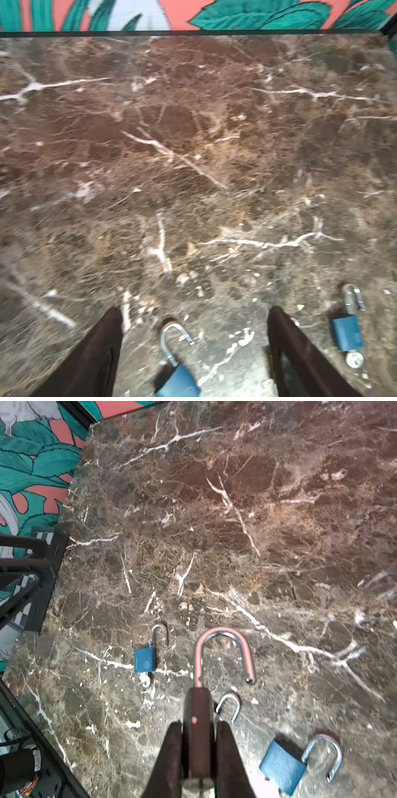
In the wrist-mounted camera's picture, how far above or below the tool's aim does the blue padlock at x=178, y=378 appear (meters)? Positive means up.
-0.179
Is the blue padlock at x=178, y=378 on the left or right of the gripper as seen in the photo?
left
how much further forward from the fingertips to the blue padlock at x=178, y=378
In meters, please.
0.065
